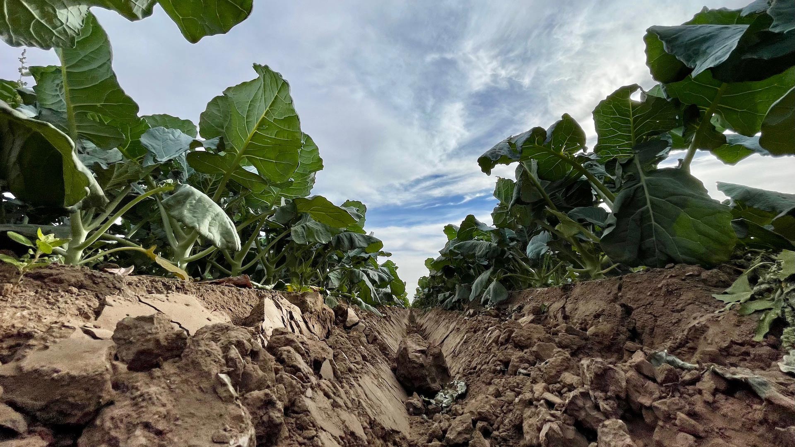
(1) how far away is the thick green stalk @ (701,129) from the camera in this shot
[cm] A rough figure will do. Digits only.
Solution: 56
(2) how much further is the green leaf @ (668,223) than point (740,383) from the cam
[cm] A rough figure will do. Digits only.
Solution: 24
(3) Range to point (721,221), in cm? A rough figure will do. Digits only.
Solution: 49
(4) Taking 31 cm as the threshold, is point (244,103) beyond it from the camera? Answer yes or no.
Solution: Yes
(5) How far away does point (9,7) sit from the point where this was shot, in cm? A rough figure will do. Digits only.
Solution: 30
